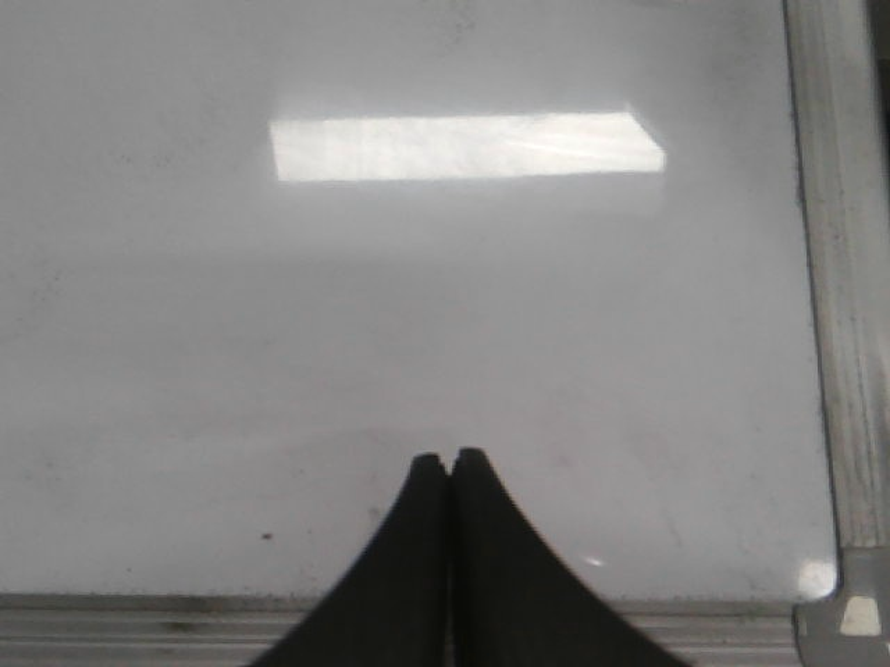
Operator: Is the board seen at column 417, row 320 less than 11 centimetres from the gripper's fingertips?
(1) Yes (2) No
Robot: 1
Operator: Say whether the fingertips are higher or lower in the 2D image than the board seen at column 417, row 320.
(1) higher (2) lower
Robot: 2
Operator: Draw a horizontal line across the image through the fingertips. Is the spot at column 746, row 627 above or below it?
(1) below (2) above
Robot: 1
